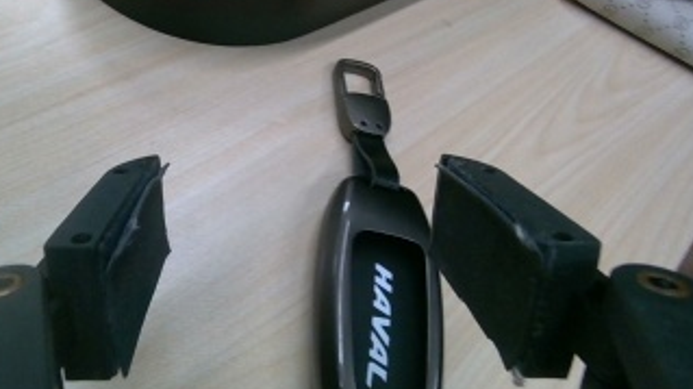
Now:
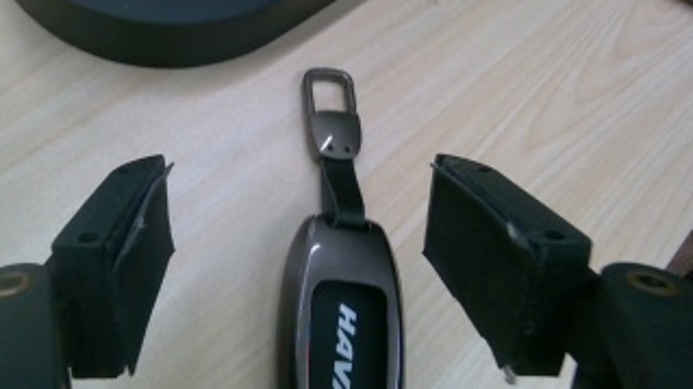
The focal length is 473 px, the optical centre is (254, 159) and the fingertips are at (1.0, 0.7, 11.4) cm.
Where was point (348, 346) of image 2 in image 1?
[386, 303]
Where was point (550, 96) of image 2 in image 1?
[555, 113]
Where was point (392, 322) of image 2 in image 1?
[429, 280]
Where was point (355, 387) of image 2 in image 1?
[394, 342]
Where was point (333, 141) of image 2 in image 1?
[365, 118]
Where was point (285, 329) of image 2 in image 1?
[323, 281]
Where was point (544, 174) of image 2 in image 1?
[555, 177]
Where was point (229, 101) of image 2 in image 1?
[265, 77]
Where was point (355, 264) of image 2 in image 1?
[393, 220]
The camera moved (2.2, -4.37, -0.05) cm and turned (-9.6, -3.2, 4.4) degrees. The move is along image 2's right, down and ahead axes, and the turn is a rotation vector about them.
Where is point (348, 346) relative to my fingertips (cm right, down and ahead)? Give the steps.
Same point in image 1: (386, 303)
Lens distortion: small
Without the rotation = (386, 303) rotated by (9.6, 3.2, -4.4) degrees = (417, 210)
Shift in y = 210 − 346 = -136 px
Pixels from centre = 210 − 159 = 51 px
Depth = (focal length × move down − pixels from centre × move ahead) / shift = (473 × (-4.37) − 51 × (-0.05)) / (-136) = (-2067.01 − (-2.55)) / (-136) = -2064.46 / (-136) = 15.2 cm
Right of the camera = (x − centre x) × depth / focal length = (348 − 254) × 15.2 / 473 = 3.0 cm
Down from the camera = (y − centre y) × depth / focal length = (346 − 159) × 15.2 / 473 = 6.0 cm
Offset = (right, down, depth) − fingertips = (3.0, 6.0, 15.2) − (1.0, 0.7, 11.4) = (2.0, 5.3, 3.8) cm
Between the fingers? no
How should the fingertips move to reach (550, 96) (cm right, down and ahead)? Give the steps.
Same point in image 1: (555, 113)
Lens distortion: small
Without the rotation = (555, 113) rotated by (9.6, 3.2, -4.4) degrees = (598, 1)
Shift in y = 1 − 96 = -95 px
Pixels from centre = 1 − 159 = -158 px
Depth = (focal length × move down − pixels from centre × move ahead) / shift = (473 × (-4.37) − (-158) × (-0.05)) / (-95) = (-2067.01 − 7.9) / (-95) = -2074.91 / (-95) = 21.8 cm
Right of the camera = (x − centre x) × depth / focal length = (550 − 254) × 21.8 / 473 = 13.6 cm
Down from the camera = (y − centre y) × depth / focal length = (96 − 159) × 21.8 / 473 = -2.9 cm
Offset = (right, down, depth) − fingertips = (13.6, -2.9, 21.8) − (1.0, 0.7, 11.4) = (12.6, -3.6, 10.4) cm
Between the fingers? no
